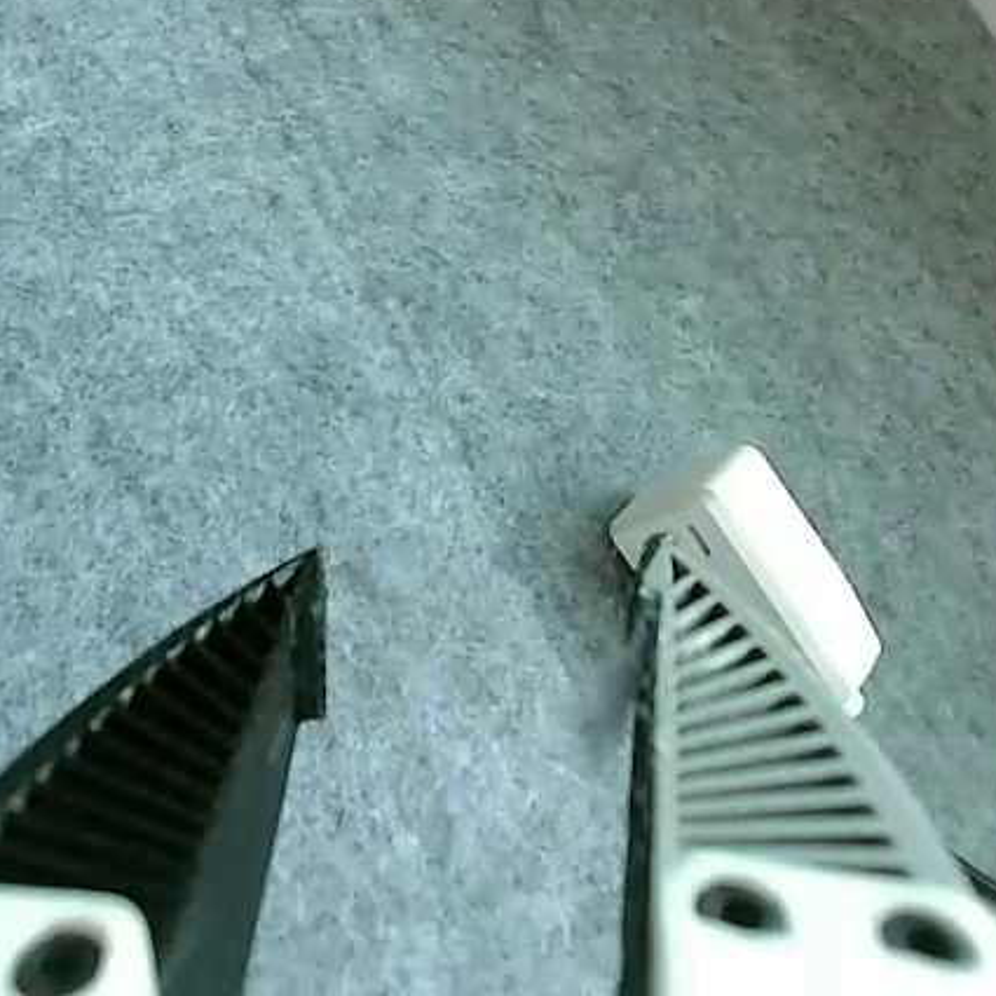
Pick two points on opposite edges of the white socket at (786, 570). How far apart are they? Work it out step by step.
Physical size ~ 5.0 cm
Edge pixels: (657, 482), (878, 633)
Size in the image = sqrt((878 - 657)**2 + (633 - 482)**2) = 268 px
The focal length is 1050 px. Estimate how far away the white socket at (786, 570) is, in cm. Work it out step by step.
Depth = focal length * physical size / size in the image = 1050 * 5.0 / 268 = 19.6 cm
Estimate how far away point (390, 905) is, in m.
0.173
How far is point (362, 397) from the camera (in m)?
0.212
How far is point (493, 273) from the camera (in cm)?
24.0
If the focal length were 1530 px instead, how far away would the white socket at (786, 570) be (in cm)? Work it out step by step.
Depth = focal length * physical size / size in the image = 1530 * 5.0 / 268 = 28.5 cm
